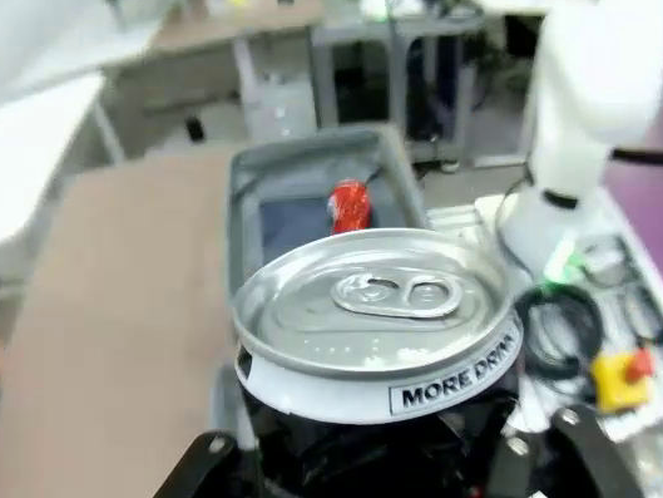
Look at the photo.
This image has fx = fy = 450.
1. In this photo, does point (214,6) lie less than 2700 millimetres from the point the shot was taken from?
Yep.
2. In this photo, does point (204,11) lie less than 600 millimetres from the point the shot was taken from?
Nope.
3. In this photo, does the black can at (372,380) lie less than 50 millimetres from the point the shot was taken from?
Nope.
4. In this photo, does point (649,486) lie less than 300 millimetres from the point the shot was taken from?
Nope.
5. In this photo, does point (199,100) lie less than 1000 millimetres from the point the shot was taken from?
Nope.
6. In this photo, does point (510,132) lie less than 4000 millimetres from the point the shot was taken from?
Yep.
